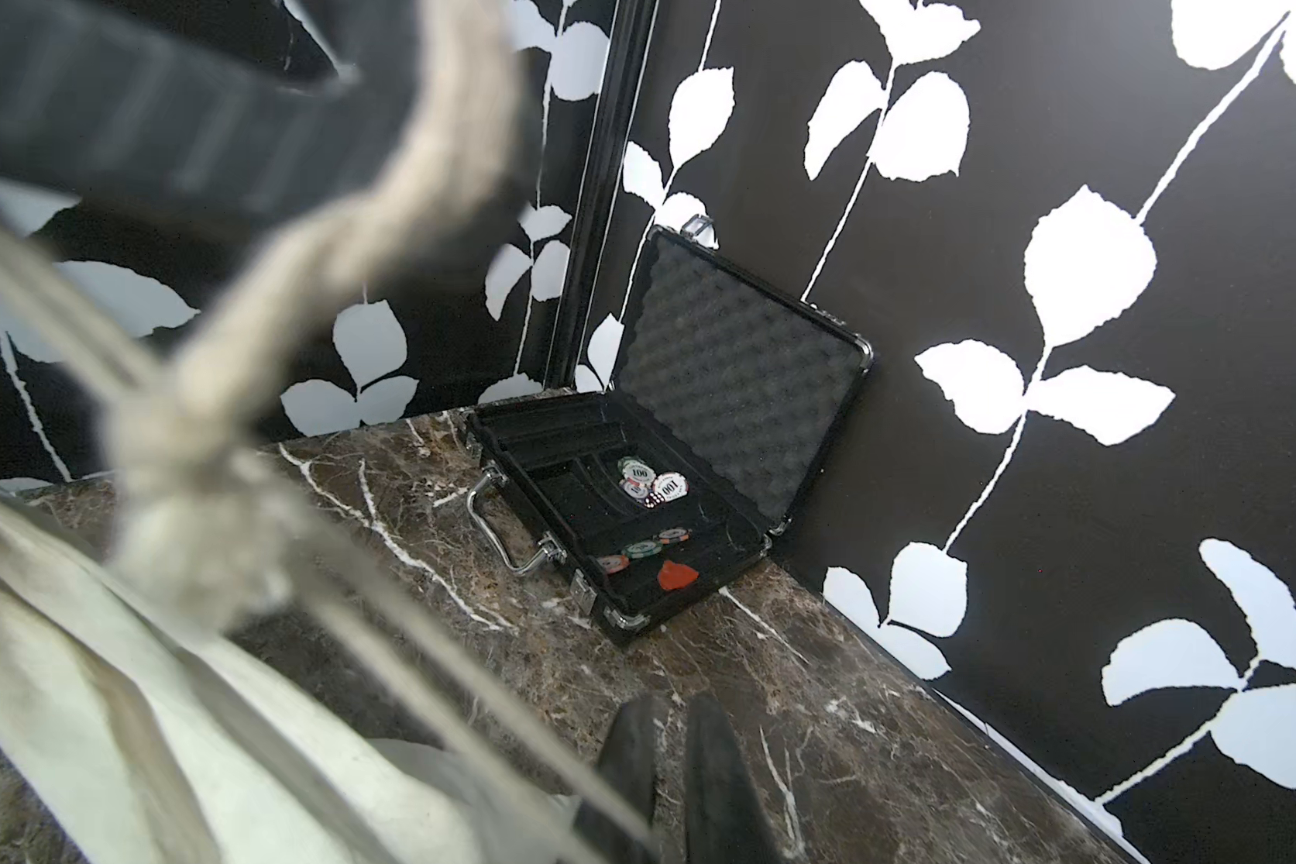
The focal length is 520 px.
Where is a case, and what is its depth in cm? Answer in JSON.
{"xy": [736, 376], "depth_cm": 57.4}
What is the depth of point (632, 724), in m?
0.085
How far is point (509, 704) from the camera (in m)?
0.351
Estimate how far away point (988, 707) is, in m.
0.501
